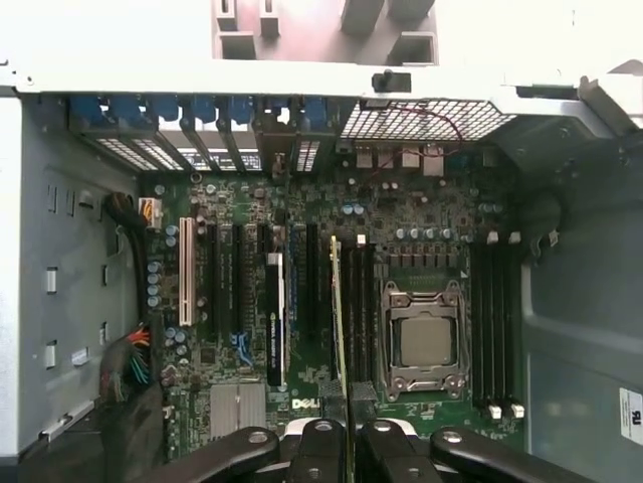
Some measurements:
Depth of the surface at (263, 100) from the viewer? 22.1 cm
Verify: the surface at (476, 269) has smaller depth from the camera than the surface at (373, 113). no
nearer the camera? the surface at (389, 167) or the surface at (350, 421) the surface at (350, 421)
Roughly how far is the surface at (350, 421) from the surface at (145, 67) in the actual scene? 17.6 cm
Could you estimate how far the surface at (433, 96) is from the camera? 19.6 cm
